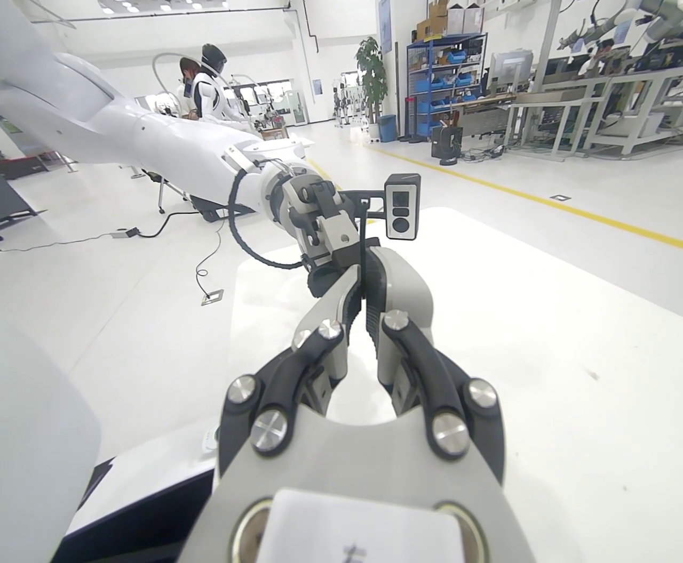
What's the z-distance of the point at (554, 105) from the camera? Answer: 2856 mm
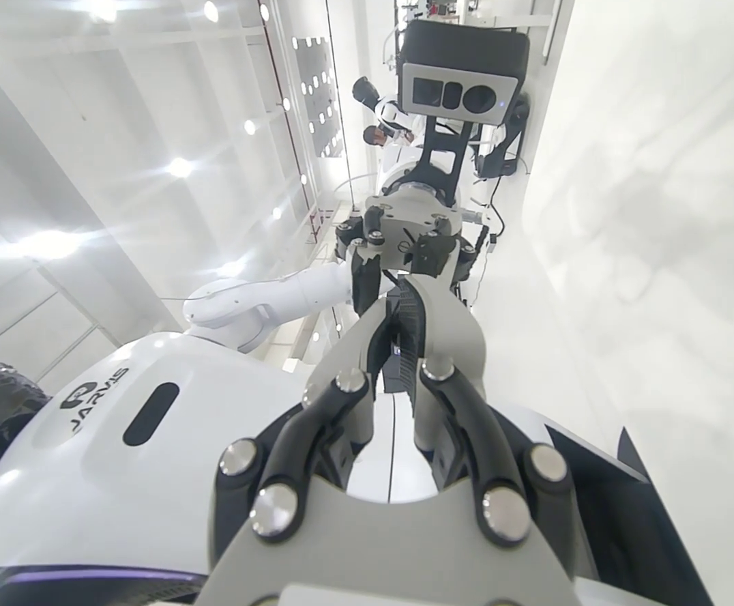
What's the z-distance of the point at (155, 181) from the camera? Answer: 4369 mm
